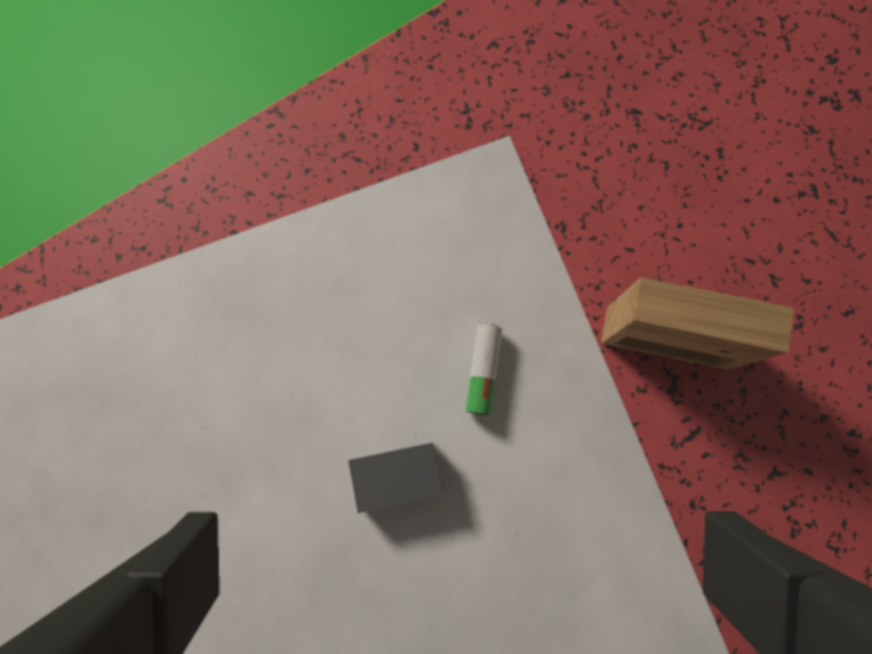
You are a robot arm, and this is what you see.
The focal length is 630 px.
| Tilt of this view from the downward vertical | 11° |
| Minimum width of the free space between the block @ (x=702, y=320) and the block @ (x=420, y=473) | 11.2 cm |
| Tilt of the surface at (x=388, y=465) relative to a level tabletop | 0° |
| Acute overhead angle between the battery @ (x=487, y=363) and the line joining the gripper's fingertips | 80° |
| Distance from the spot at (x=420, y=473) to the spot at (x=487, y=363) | 7.0 cm |
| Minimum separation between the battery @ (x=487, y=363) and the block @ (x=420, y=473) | 2.5 cm |
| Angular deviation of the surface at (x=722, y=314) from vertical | 90° |
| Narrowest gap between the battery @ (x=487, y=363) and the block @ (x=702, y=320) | 5.7 cm |
